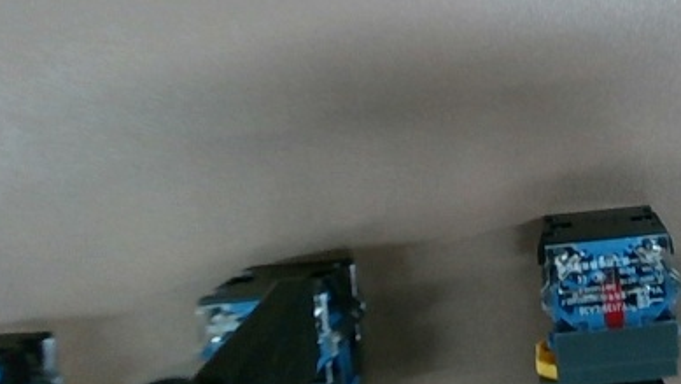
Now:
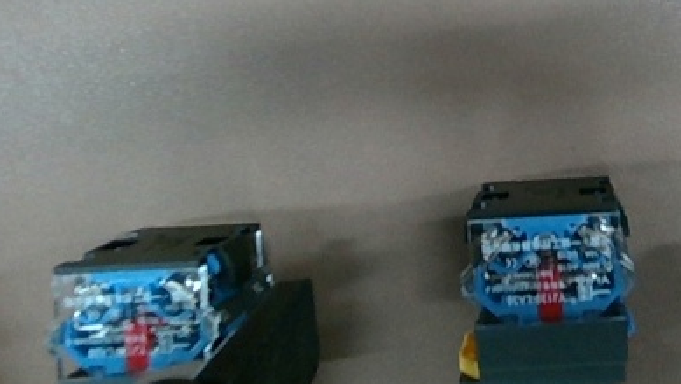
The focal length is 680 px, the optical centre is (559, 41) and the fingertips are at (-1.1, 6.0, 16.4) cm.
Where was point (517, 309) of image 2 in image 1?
[587, 318]
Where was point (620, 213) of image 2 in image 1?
[666, 234]
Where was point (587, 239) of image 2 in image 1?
[642, 257]
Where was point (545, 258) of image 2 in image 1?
[609, 274]
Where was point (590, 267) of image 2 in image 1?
[646, 280]
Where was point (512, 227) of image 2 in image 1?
[580, 249]
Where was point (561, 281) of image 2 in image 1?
[622, 293]
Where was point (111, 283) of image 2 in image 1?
[242, 312]
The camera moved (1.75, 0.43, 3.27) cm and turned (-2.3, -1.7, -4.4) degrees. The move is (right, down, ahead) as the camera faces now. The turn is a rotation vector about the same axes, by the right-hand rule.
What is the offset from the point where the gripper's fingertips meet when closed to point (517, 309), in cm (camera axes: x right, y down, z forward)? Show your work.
Match in image 1: (587, 318)
Lens distortion: small
With the camera's turn undone = (587, 318) rotated by (2.3, 1.7, 4.4) degrees = (587, 289)
Shift in x = 587 − 517 = 70 px
Pixels from centre = 587 − 559 = 28 px
Depth = (focal length × move right − pixels from centre × move ahead) ÷ shift = (680 × 1.75 − 28 × 3.27) ÷ 70 = (1190 − 91.56) ÷ 70 = 1098.44 ÷ 70 = 15.7 cm
Right of the camera = (x − centre x) × depth ÷ focal length = (517 − 559) × 15.7 ÷ 680 = -1.0 cm
Down from the camera = (y − centre y) × depth ÷ focal length = (309 − 41) × 15.7 ÷ 680 = 6.2 cm
From the fingertips = (right, down, depth) − fingertips = (-1.0, 6.2, 15.7) − (-1.1, 6.0, 16.4) = (0.1, 0.2, -0.7) cm
Is that point where the fingertips would close? yes
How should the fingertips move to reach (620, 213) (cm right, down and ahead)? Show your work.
Match in image 1: (666, 234)
Lens distortion: small
With the camera's turn undone = (666, 234) rotated by (2.3, 1.7, 4.4) degrees = (671, 214)
Shift in x = 671 − 620 = 51 px
Pixels from centre = 671 − 559 = 112 px
Depth = (focal length × move right − pixels from centre × move ahead) ÷ shift = (680 × 1.75 − 112 × 3.27) ÷ 51 = (1190 − 366.24) ÷ 51 = 823.76 ÷ 51 = 16.2 cm
Right of the camera = (x − centre x) × depth ÷ focal length = (620 − 559) × 16.2 ÷ 680 = 1.5 cm
Down from the camera = (y − centre y) × depth ÷ focal length = (213 − 41) × 16.2 ÷ 680 = 4.1 cm
From the fingertips = (right, down, depth) − fingertips = (1.5, 4.1, 16.2) − (-1.1, 6.0, 16.4) = (2.6, -1.9, -0.2) cm
Is that point where the fingertips would close? no
